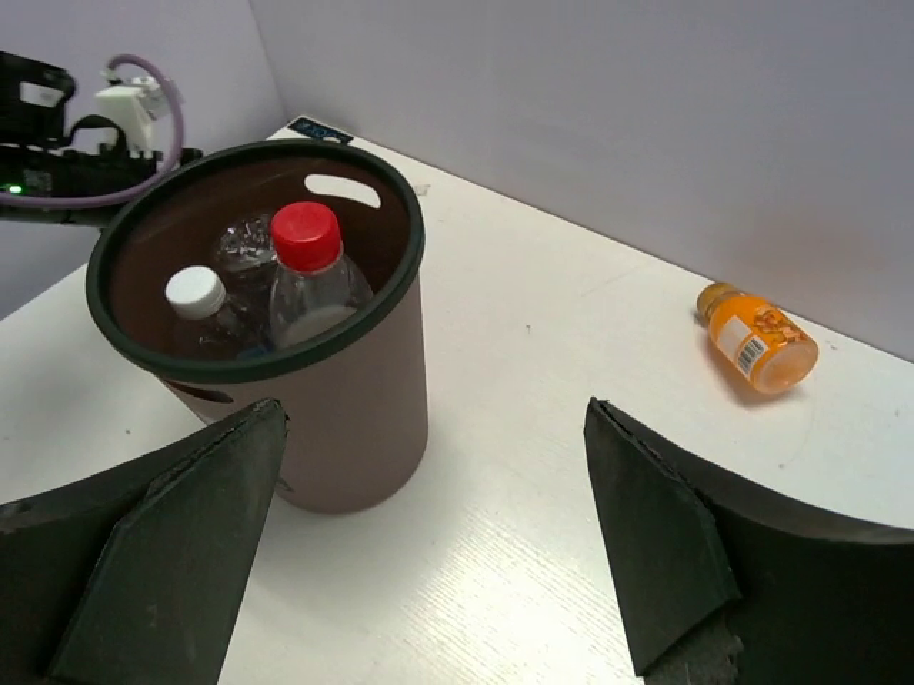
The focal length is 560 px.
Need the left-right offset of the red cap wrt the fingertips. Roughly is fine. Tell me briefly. That's 67 millimetres left.
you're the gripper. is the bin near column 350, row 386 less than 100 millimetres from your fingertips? no
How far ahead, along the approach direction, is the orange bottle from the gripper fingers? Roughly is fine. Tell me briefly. Estimated 229 millimetres.
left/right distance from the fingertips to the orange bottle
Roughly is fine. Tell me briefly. Maybe 270 millimetres right.
